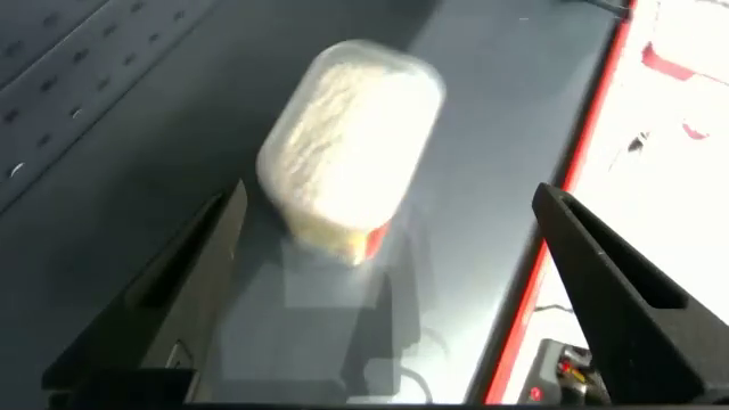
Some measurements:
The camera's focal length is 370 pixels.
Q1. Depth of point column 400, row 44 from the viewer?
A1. 10.7 inches

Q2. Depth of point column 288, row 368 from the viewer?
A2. 8.1 inches

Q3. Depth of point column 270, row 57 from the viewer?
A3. 10.5 inches

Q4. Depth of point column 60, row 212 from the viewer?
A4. 8.8 inches

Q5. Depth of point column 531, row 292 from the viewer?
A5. 9.4 inches

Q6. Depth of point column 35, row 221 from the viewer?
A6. 8.7 inches

